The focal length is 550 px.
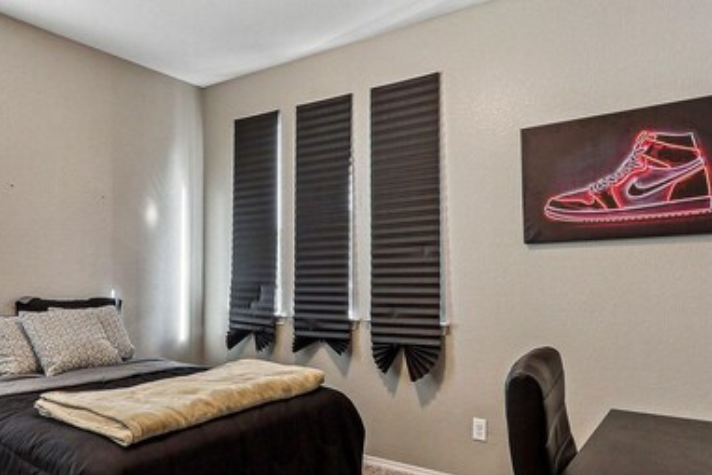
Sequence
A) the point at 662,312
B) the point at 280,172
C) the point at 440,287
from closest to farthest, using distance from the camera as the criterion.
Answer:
the point at 662,312 < the point at 440,287 < the point at 280,172

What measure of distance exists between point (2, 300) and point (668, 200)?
11.9ft

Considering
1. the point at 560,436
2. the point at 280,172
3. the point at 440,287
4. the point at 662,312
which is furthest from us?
the point at 280,172

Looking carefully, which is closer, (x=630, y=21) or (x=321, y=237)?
(x=630, y=21)

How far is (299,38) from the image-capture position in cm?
376

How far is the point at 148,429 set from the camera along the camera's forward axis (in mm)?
1786

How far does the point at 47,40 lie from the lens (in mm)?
3461

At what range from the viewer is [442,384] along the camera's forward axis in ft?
10.9

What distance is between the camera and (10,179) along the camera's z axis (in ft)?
10.4

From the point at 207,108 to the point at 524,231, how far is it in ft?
9.19

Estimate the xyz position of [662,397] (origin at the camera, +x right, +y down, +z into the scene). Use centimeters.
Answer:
(144, 77, 272)

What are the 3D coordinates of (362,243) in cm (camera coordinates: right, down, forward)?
(3, 4, 366)

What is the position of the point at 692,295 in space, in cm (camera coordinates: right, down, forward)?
(154, 28, 271)

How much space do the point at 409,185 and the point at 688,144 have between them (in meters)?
1.42

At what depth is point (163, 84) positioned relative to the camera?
4256 mm

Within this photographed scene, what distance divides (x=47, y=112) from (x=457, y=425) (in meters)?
3.21

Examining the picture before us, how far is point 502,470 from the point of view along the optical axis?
3107mm

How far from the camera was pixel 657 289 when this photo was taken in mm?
2790

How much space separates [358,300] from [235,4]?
1961 mm

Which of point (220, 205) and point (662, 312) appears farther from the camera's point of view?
point (220, 205)

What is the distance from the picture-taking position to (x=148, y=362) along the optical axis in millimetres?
3130

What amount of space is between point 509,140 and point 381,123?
32.4 inches

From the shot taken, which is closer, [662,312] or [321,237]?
[662,312]
